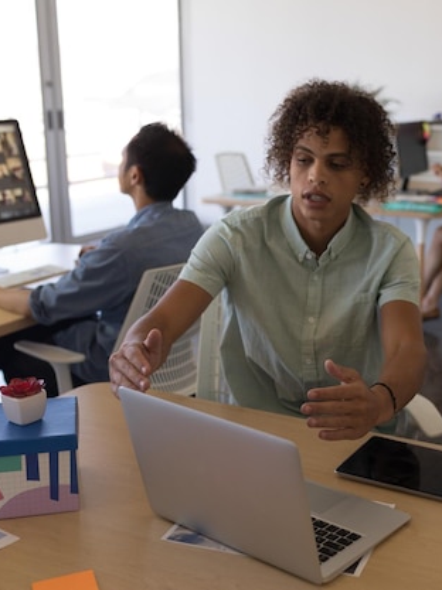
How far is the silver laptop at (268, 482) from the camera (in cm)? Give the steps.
Endpoints: (118, 396), (408, 520)
Real span ≈ 42.9 cm
Span in the image = sqrt((408 - 118)^2 + (520 - 396)^2) = 315 px
Focal length ≈ 820 px
Distance from the camera = focal length * real span / span in the image = 820 * 42.9 / 315 = 111.7 cm
